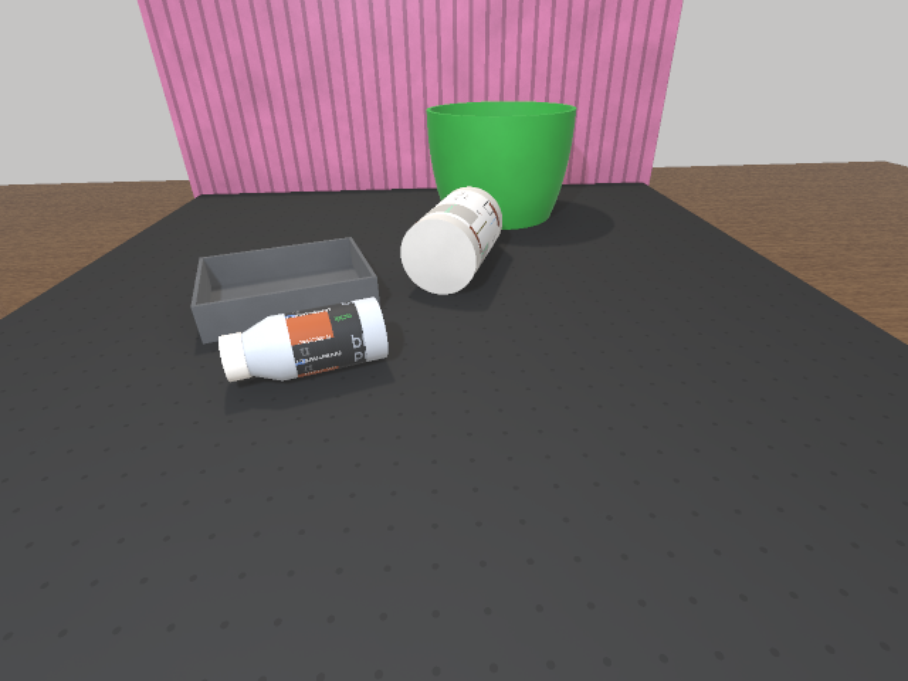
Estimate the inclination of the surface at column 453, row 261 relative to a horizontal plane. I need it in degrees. 90°
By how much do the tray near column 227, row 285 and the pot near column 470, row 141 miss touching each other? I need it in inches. 6.2 inches
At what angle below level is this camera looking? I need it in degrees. 31°
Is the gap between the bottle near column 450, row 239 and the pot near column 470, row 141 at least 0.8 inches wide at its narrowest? no
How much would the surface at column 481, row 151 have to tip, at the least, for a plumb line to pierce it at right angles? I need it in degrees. 86°
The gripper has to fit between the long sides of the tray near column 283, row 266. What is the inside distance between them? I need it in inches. 4.0 inches
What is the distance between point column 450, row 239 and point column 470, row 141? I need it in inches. 7.1 inches
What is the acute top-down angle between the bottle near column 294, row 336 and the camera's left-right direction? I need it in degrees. 22°
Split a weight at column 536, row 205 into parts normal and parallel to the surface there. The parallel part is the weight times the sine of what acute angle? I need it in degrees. 74°
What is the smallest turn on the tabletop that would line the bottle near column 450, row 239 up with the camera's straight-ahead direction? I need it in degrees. 17°
